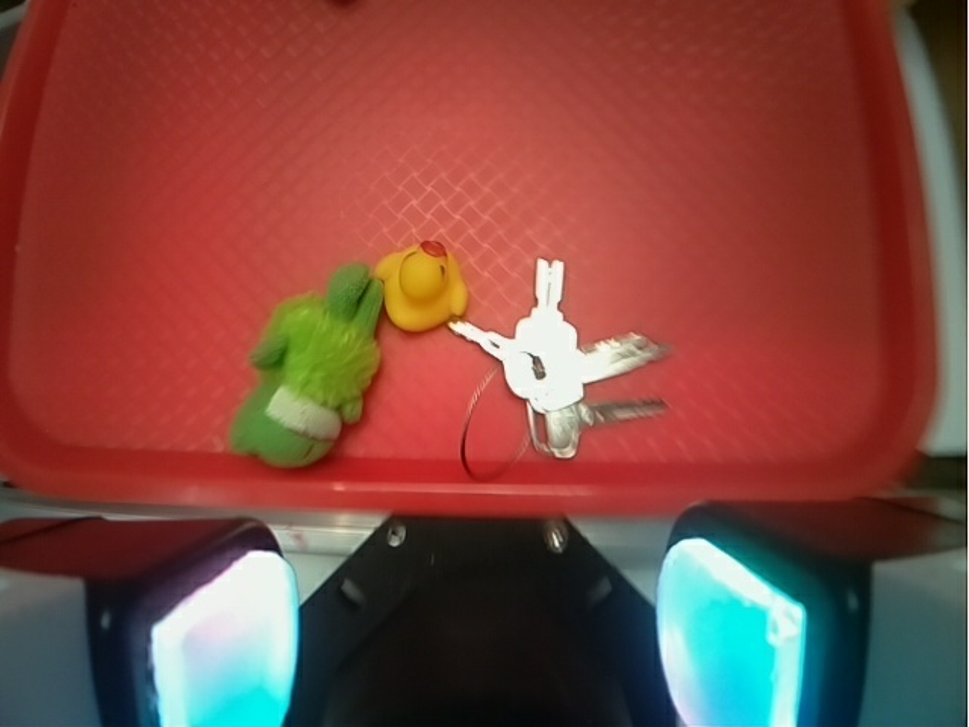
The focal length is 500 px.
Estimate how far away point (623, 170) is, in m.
0.203
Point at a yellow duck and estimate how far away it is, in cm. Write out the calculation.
Pixel: (426, 291)
Endpoints: (384, 302), (460, 271)
Apparent span = √((460 - 384)² + (302 - 271)²) = 82 px
Physical span ≈ 3.1 cm
Depth = focal length · physical span / apparent span = 500 · 3.1 / 82 = 18.9 cm
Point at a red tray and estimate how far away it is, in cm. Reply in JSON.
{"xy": [707, 155], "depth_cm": 20.4}
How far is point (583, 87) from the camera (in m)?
0.206
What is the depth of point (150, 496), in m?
0.187
